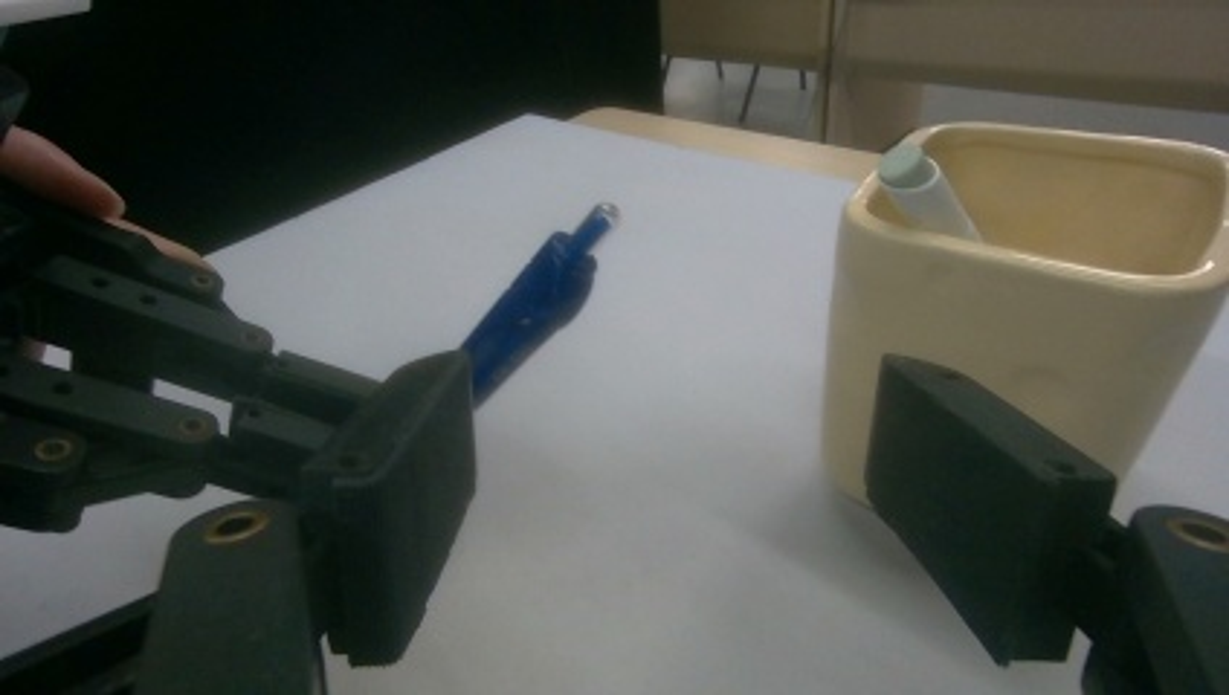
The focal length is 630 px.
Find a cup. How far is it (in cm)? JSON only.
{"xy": [1013, 291], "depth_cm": 14.3}
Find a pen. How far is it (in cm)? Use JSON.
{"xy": [537, 305], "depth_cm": 13.1}
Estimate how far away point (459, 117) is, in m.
1.132
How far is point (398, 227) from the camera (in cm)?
45.3
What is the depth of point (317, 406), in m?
0.153
